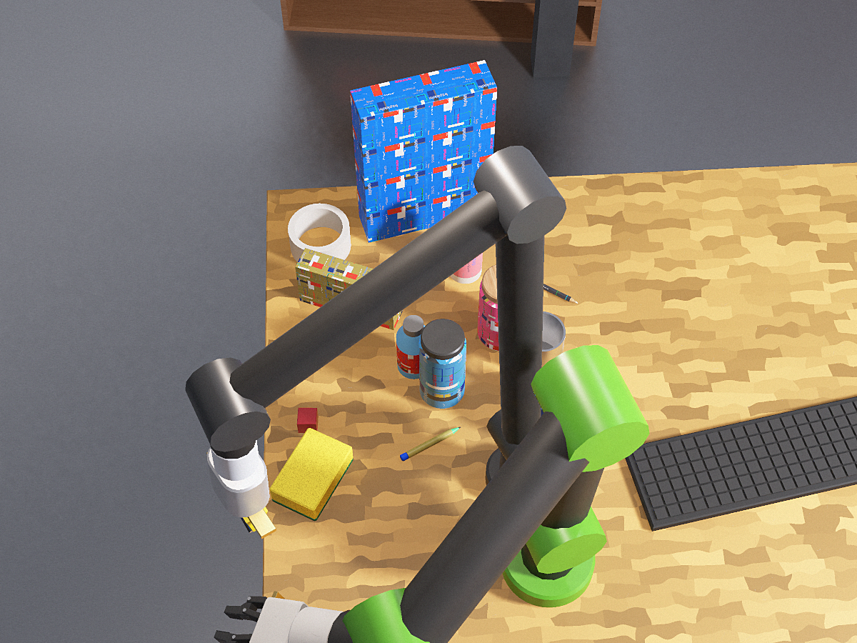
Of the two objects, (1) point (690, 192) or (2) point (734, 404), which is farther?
(1) point (690, 192)

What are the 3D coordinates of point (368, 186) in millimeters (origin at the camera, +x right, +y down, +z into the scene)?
(-91, -205, 2014)

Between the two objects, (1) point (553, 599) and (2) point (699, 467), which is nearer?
(1) point (553, 599)

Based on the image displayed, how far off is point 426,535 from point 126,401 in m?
1.230

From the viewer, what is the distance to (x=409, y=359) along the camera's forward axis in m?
1.942

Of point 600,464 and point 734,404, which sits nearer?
point 600,464

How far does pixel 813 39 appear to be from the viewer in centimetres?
348.7

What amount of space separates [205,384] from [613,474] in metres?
0.741

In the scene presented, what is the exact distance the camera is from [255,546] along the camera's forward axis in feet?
8.833

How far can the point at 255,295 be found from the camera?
9.960 feet

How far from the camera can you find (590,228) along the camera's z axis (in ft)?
7.039

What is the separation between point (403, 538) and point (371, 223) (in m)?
0.521

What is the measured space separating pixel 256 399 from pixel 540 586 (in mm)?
587

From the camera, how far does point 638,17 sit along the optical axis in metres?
3.534

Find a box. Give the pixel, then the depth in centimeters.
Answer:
(421,146), 197.5 centimeters

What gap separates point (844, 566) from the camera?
5.974 feet

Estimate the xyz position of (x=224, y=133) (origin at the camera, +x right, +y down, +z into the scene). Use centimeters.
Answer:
(-50.9, -47.0, 330.9)

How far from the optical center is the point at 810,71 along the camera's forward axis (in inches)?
134.74
